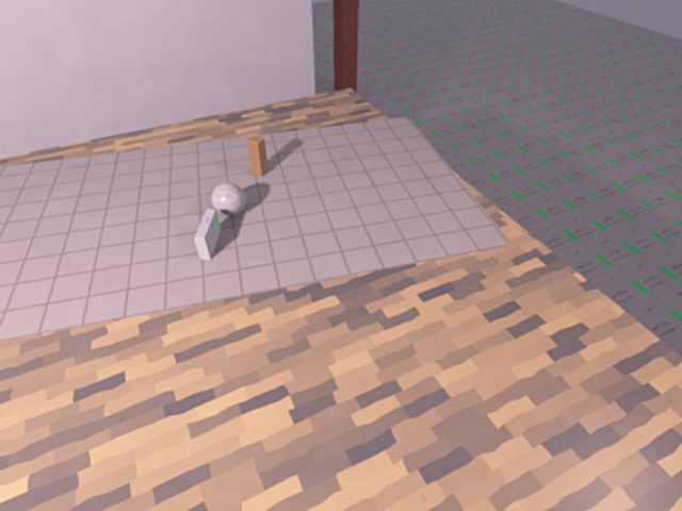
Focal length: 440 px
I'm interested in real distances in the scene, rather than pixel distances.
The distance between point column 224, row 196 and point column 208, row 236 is 67 mm.
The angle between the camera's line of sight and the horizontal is 43 degrees.
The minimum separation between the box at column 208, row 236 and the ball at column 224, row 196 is 17 mm.
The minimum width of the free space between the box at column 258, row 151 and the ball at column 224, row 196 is 67 mm.
